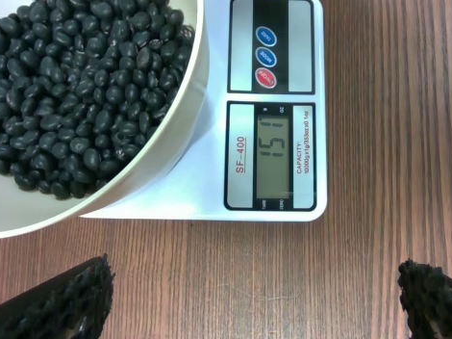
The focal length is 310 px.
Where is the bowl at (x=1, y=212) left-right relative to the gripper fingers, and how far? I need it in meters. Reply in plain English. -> The lateral move that lines the hand up with the bowl at (x=1, y=212) is 0.122m to the left.
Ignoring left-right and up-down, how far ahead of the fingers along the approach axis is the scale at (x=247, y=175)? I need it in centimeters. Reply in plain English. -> Along the gripper's pointing direction, the scale at (x=247, y=175) lies ahead of the fingertips by 9.8cm.
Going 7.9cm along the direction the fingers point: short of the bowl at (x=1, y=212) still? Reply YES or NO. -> NO
